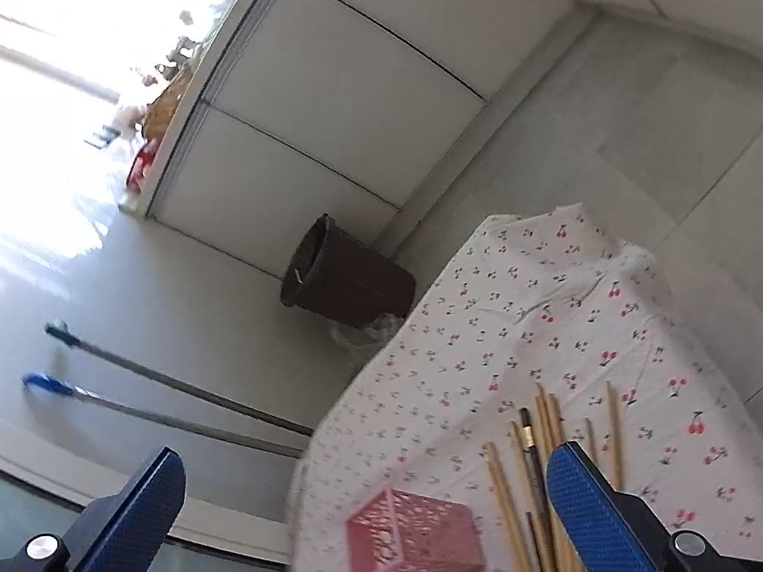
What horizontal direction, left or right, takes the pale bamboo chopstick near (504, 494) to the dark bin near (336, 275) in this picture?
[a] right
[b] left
[b] left
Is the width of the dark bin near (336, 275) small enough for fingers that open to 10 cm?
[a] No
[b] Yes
[a] No
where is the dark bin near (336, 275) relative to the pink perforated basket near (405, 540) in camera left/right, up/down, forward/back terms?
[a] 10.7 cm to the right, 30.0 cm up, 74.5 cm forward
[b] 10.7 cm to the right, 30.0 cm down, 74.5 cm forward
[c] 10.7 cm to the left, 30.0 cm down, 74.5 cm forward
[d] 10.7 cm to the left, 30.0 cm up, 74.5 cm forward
[d] 10.7 cm to the left, 30.0 cm up, 74.5 cm forward
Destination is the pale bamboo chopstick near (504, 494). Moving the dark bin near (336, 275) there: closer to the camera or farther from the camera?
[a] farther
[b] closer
[b] closer
